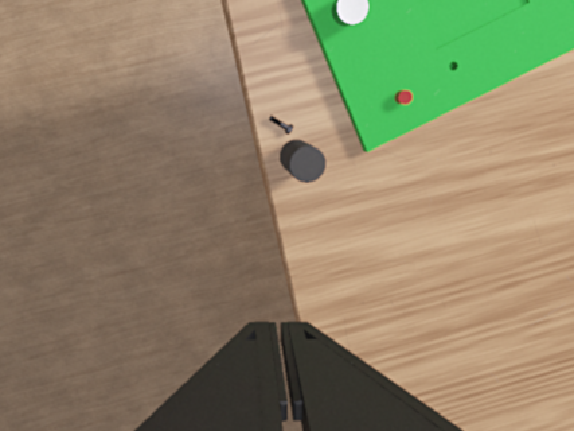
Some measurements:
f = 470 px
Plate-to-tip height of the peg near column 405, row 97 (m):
0.009
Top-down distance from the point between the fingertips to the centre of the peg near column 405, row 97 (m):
0.158
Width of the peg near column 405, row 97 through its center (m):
0.012
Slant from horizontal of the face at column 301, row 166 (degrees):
0
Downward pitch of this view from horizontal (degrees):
71
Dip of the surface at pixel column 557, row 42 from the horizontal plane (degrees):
0
